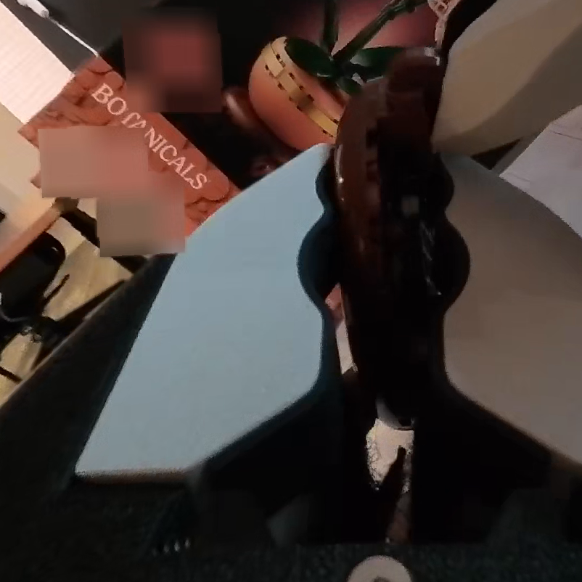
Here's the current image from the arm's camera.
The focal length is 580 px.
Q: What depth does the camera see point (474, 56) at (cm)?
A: 8.9cm
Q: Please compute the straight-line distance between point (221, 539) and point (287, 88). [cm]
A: 25.8cm
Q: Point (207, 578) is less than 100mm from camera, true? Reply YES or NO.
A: YES
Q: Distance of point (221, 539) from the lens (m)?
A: 0.064m
